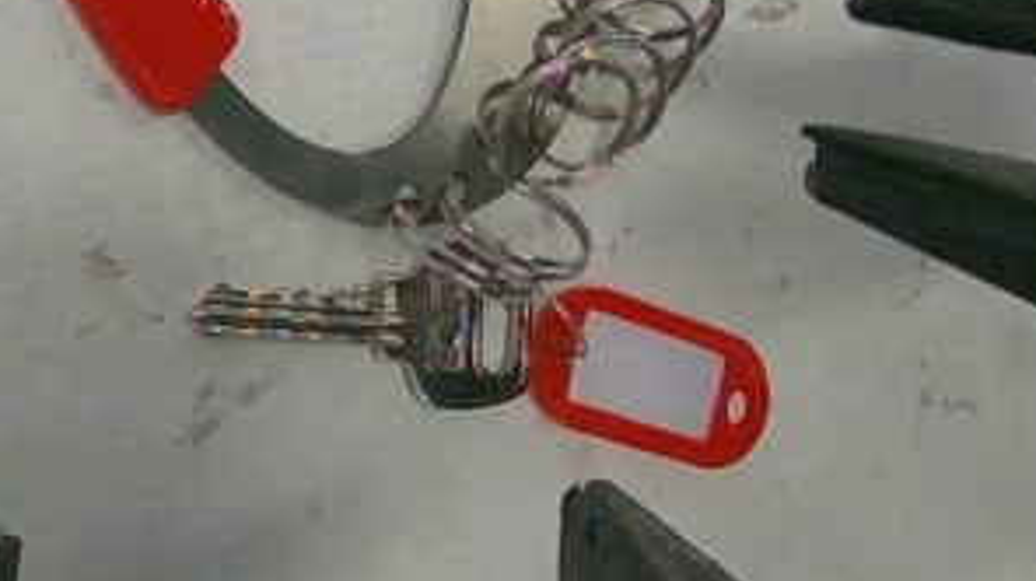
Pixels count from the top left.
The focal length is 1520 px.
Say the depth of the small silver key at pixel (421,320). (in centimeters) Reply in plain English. Relative to the camera, the small silver key at pixel (421,320) sits at a depth of 22.2 cm.
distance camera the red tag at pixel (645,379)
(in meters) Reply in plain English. From the viewpoint of this photo, the red tag at pixel (645,379) is 0.240 m away.
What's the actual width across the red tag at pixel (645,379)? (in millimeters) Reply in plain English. The real-world width of the red tag at pixel (645,379) is close to 22 mm.
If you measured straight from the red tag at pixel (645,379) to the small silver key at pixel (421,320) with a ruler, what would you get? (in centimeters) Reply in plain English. The Euclidean distance from the red tag at pixel (645,379) to the small silver key at pixel (421,320) measures 4.2 cm.
